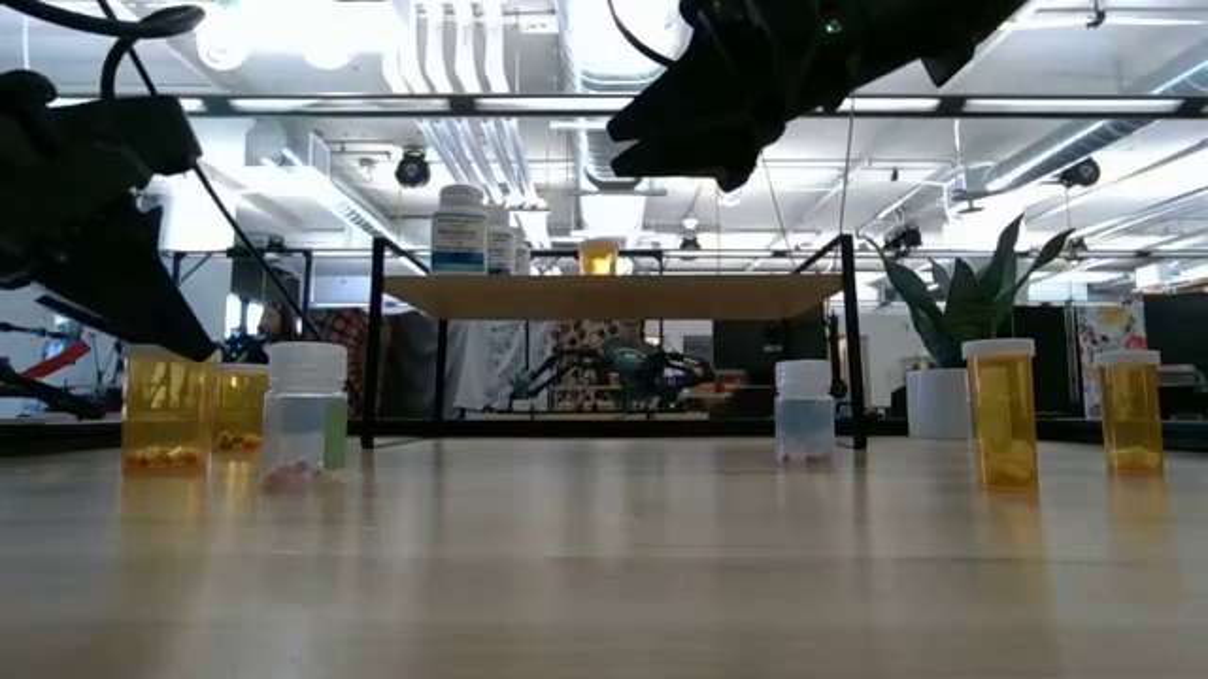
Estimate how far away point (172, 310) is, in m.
0.310
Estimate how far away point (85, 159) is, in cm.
24.5
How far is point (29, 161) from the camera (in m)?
0.235
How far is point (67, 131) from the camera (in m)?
0.291
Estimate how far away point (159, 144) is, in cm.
32.0
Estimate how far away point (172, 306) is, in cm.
31.0
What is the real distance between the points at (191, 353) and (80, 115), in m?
0.125
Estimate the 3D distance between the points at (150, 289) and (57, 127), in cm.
8.4
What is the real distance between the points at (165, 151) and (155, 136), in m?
0.012
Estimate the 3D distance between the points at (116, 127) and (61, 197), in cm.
9.1
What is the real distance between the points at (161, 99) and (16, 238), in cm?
12.6
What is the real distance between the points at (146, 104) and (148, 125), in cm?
1.1
